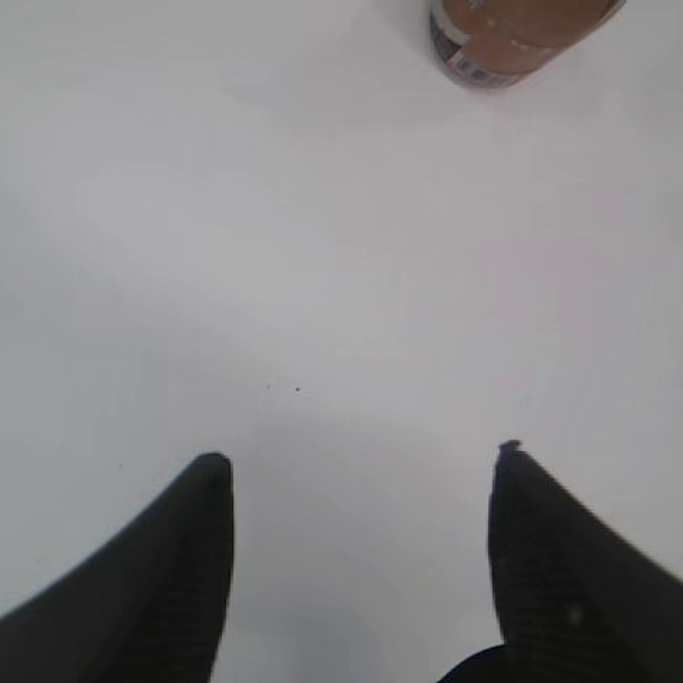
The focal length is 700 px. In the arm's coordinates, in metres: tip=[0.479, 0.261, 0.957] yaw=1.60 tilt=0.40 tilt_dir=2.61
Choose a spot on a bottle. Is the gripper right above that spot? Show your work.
Bottle: pixel (490, 41)
Going straight down, the gripper lands at: (262, 379)
Gap right in the picture ≈ 0.082 m
Gap up in the picture ≈ 0.133 m
Picture right, in the arm's axes = (cos(yaw), sin(yaw)) = (cos(1.60), sin(1.60)) = (-0.029, 1.000)
Picture up, in the arm's axes = (-sin(yaw), cos(yaw)) = (-1.000, -0.029)
Move = gap right * picture right + gap up * picture up = 0.082 * (-0.029, 1.000) + 0.133 * (-1.000, -0.029) = (-0.135, 0.078) m
Goal = tip + move = (0.479, 0.261) + (-0.135, 0.078) = (0.344, 0.339) m
Distance to move = sqrt((-0.135)^2 + 0.078^2) = 0.156 m
Lined up (within 0.02 m)? 0.156 >= 0.02, so no
